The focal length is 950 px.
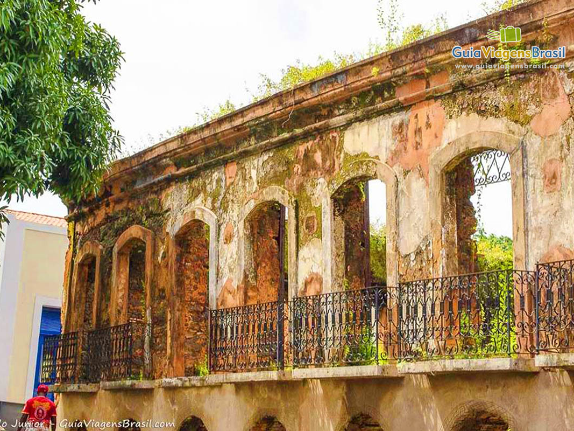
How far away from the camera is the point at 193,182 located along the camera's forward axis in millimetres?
14634

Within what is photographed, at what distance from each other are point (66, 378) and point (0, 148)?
6.71 meters

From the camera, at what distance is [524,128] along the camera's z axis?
394 inches

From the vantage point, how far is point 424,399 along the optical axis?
10.4m

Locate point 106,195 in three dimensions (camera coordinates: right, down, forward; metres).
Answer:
(-3.20, -0.35, 16.75)

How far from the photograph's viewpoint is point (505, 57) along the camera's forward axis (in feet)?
33.3

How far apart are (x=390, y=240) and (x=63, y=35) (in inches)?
198

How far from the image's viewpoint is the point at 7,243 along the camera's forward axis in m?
21.5

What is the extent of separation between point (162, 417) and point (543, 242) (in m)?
7.07

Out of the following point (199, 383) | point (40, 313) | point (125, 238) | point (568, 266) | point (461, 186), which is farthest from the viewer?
point (40, 313)

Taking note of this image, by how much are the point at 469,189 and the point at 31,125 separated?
536cm

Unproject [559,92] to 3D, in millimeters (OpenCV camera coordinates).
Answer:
(2787, -1259, 9725)

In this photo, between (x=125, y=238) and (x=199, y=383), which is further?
(x=125, y=238)

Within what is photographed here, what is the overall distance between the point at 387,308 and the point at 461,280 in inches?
47.7

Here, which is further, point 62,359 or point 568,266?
point 62,359

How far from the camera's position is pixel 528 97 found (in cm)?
1000

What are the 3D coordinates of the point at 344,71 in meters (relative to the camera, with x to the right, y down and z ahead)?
(0.71, -1.77, 11.73)

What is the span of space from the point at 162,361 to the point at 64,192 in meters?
3.08

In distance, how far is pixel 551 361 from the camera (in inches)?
349

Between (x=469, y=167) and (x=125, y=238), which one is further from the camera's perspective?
(x=125, y=238)

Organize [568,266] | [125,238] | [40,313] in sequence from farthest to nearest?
[40,313] → [125,238] → [568,266]

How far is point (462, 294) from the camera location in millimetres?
10090

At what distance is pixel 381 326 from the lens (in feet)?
36.8
